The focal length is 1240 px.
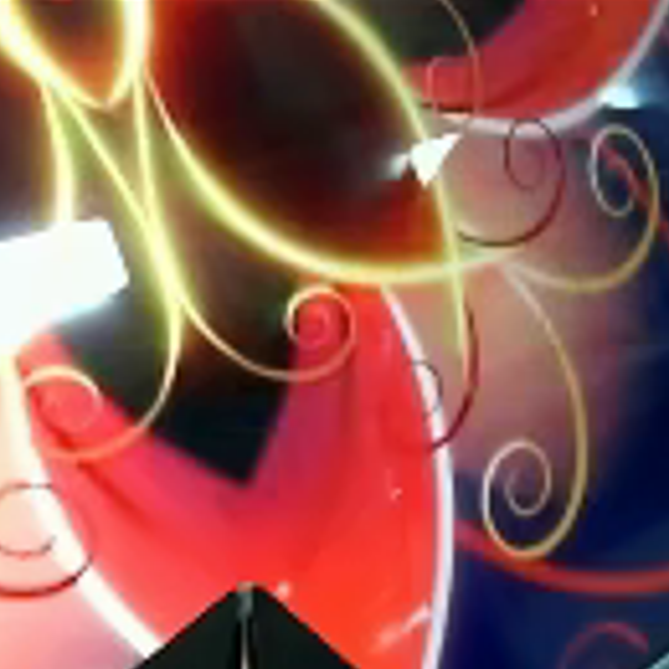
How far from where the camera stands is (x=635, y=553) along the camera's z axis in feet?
2.277

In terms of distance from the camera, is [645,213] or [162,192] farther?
[645,213]

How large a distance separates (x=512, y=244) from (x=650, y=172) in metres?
0.137

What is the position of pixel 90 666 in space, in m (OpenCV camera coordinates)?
(-0.097, 0.133, 0.480)

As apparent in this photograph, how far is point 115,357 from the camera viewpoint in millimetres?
516

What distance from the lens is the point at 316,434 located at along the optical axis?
57.3 cm

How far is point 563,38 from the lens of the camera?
29.20 inches

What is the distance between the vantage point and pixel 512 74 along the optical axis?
2.320ft

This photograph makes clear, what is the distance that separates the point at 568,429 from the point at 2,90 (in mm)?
347

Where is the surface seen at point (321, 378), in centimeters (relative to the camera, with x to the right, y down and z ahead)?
(-0.6, 2.1, 58.1)

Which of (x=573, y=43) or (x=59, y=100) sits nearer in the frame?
(x=59, y=100)

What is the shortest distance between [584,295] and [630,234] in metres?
0.061

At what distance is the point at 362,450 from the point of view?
588 millimetres

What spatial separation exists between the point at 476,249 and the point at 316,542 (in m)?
0.190

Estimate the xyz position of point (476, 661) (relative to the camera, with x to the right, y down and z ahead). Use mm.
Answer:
(70, 162, 608)

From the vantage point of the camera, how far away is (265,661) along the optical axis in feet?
0.473

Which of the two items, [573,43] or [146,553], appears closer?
[146,553]

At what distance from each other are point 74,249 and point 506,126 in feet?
0.921

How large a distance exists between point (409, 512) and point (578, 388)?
0.145 meters

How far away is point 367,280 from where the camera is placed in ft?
2.003

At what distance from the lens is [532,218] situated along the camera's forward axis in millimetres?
693
